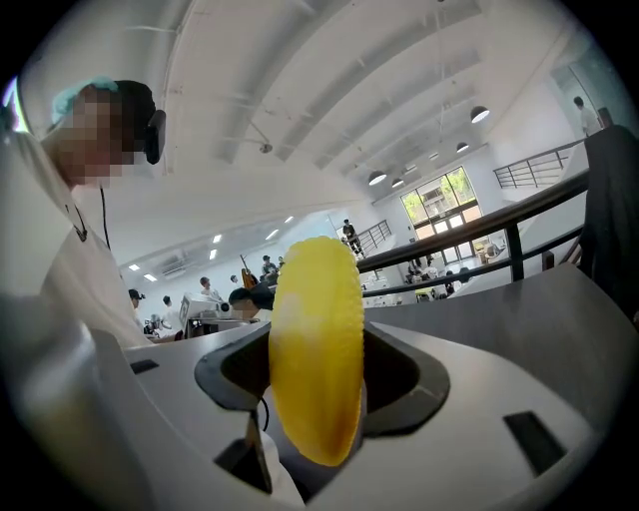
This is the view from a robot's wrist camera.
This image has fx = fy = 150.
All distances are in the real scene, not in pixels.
Point (x=327, y=174) to point (x=419, y=263), how far?
Estimated: 17.9 feet.
i need the depth for point (x=301, y=160)
It's roughly 12.3 feet from the lens.
Note to self: check how much farther point (x=394, y=268) is from the camera than point (x=409, y=161).
Approximately 5.6 feet.
Camera distance of point (x=260, y=153)?
That's 9.1 feet.
Compute the depth difference, point (x=419, y=263) minus point (x=438, y=226).
My estimate is 2.7 feet.
What's the camera's distance to point (x=327, y=174)?
About 15.2 feet.
